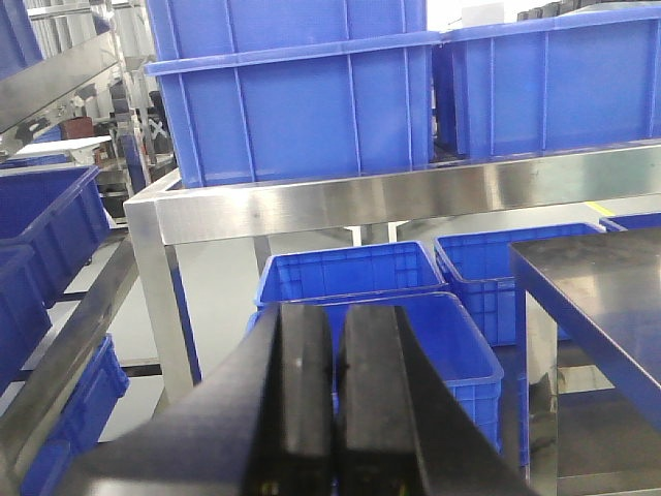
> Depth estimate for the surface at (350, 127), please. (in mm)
around 632 millimetres
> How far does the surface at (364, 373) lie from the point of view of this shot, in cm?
around 8.9 centimetres
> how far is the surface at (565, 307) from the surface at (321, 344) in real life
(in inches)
around 17.5 inches
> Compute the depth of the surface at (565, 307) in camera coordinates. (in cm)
around 48.2 centimetres
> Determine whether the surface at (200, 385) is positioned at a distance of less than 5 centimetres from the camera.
no
